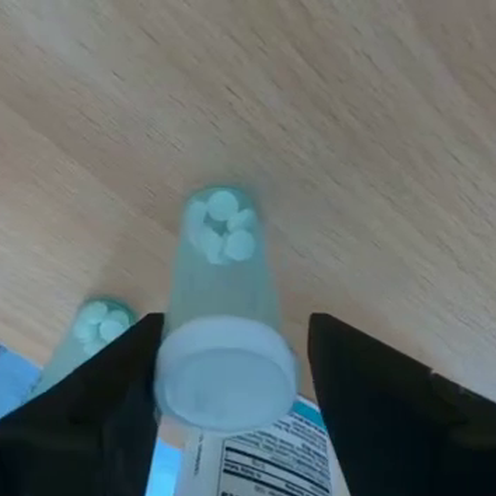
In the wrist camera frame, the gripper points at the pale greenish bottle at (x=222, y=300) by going up.
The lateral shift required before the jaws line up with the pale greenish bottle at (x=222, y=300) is 0.007 m left.
